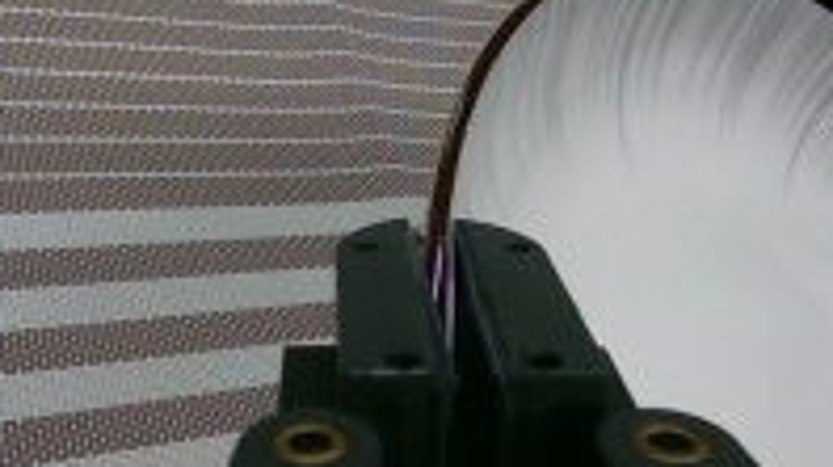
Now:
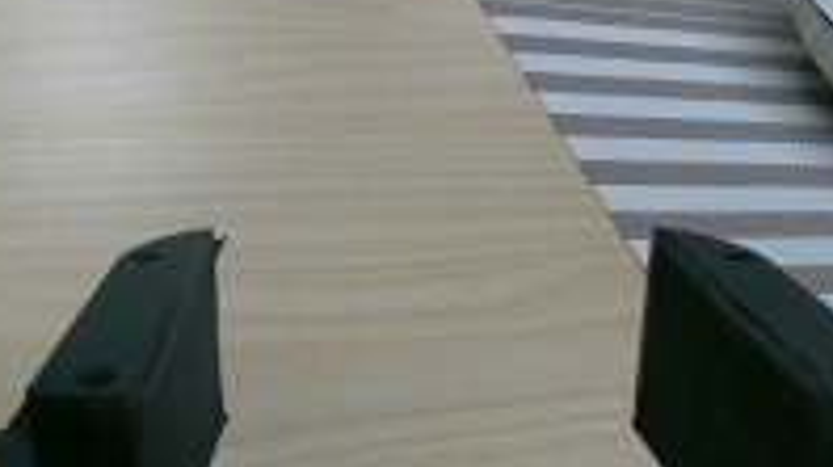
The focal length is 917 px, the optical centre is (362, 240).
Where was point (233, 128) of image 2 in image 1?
out of view
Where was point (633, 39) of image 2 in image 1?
out of view
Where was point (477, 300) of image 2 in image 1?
out of view
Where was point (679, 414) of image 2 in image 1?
on the gripper
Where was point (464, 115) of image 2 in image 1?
out of view
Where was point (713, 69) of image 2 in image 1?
out of view
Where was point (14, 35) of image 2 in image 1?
out of view
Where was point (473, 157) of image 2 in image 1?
out of view
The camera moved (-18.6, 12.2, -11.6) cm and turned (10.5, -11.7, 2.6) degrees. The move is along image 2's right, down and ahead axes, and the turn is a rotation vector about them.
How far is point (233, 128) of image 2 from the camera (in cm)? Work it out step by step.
In image 1: out of view, so can't triangulate
Estimated depth ≈ 24.6 cm
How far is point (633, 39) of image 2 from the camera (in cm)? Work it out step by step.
In image 1: out of view, so can't triangulate
Estimated depth ≈ 33.9 cm
